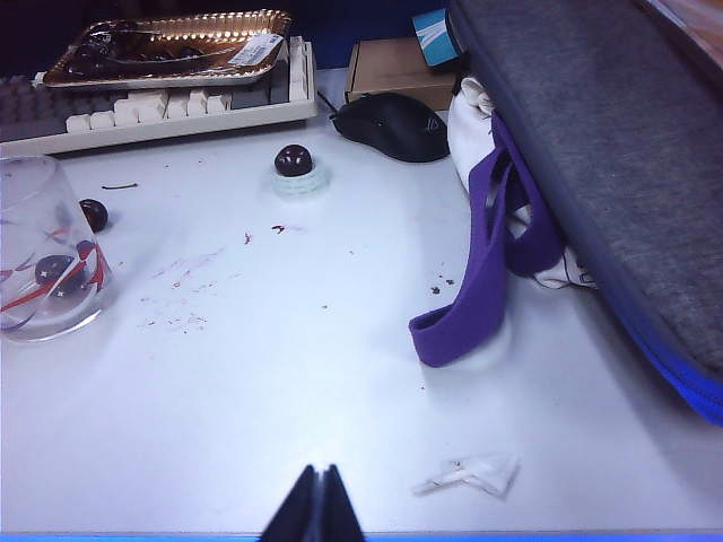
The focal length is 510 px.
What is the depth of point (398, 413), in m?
0.25
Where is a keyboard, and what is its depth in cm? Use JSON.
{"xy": [171, 107], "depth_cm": 51.6}
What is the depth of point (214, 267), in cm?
35.8
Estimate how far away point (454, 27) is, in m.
0.42
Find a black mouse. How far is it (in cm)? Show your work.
Pixel: (390, 123)
Endpoints: (383, 92), (383, 153)
Apparent size = 153 - 92 = 61 px
True size ≈ 5.8 cm
Distance = focal length × true size / apparent size = 510 × 5.8 / 61 = 48.5 cm
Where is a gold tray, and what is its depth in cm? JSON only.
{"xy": [171, 38], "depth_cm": 57.7}
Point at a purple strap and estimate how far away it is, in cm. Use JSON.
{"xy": [486, 283], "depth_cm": 26.4}
